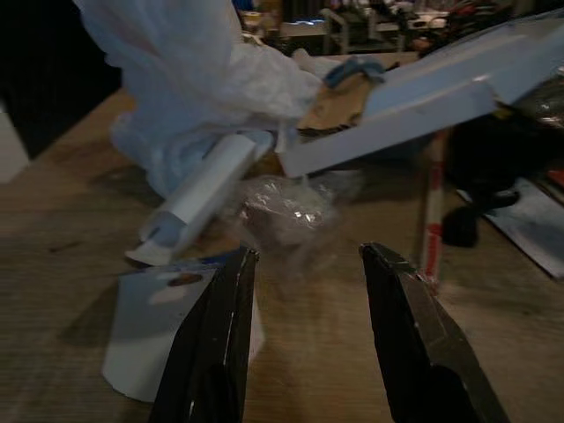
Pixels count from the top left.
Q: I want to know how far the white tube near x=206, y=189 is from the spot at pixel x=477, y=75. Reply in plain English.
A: From the white tube near x=206, y=189 to the spot at pixel x=477, y=75 it is 167 mm.
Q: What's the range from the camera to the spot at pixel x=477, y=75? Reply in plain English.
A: The spot at pixel x=477, y=75 appears at a camera distance of 207 mm.
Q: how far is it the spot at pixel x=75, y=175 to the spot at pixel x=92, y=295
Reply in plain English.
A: As the crow flies, the spot at pixel x=75, y=175 to the spot at pixel x=92, y=295 is 148 mm.
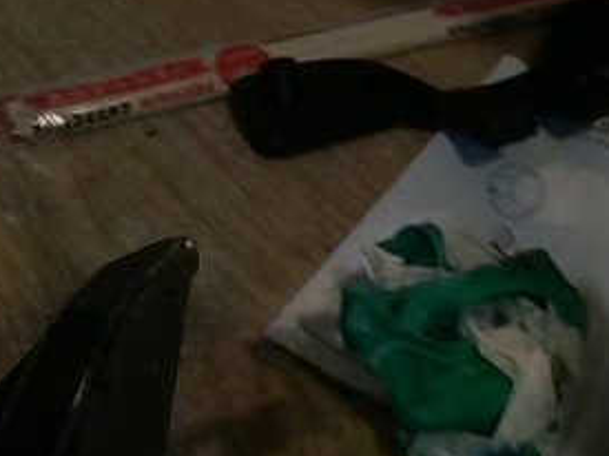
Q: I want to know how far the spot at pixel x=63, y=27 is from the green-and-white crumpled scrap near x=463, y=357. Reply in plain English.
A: From the spot at pixel x=63, y=27 to the green-and-white crumpled scrap near x=463, y=357 it is 106 mm.
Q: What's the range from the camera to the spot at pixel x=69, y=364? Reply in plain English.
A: The spot at pixel x=69, y=364 appears at a camera distance of 80 mm.
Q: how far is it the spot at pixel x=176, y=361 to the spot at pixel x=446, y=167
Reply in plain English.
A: As the crow flies, the spot at pixel x=176, y=361 to the spot at pixel x=446, y=167 is 74 mm.
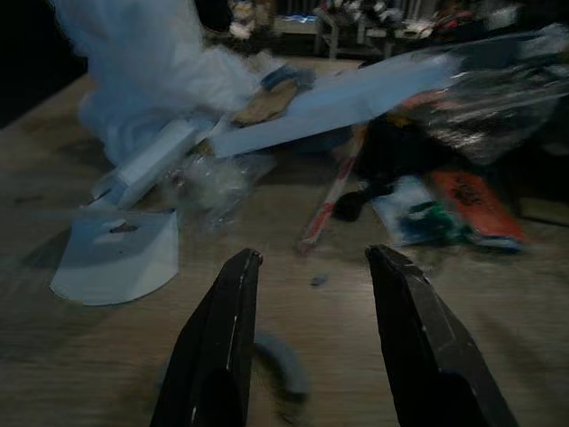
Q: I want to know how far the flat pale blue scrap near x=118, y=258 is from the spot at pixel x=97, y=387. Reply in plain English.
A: From the flat pale blue scrap near x=118, y=258 to the spot at pixel x=97, y=387 it is 77 mm.
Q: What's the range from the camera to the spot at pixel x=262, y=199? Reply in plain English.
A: The spot at pixel x=262, y=199 appears at a camera distance of 281 mm.
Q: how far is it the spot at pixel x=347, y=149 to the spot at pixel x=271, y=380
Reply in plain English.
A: As the crow flies, the spot at pixel x=347, y=149 to the spot at pixel x=271, y=380 is 238 mm.
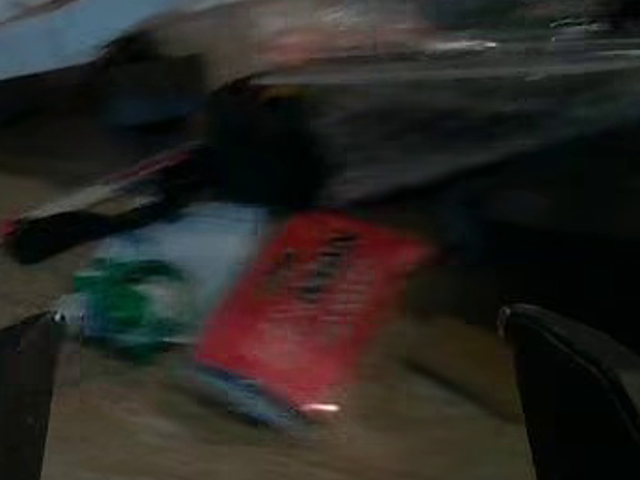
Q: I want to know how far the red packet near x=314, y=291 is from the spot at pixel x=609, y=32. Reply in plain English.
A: From the red packet near x=314, y=291 to the spot at pixel x=609, y=32 it is 122 mm.
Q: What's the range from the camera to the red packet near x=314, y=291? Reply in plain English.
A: The red packet near x=314, y=291 appears at a camera distance of 245 mm.
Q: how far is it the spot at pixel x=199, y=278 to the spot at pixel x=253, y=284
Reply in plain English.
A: As the crow flies, the spot at pixel x=199, y=278 to the spot at pixel x=253, y=284 is 18 mm.
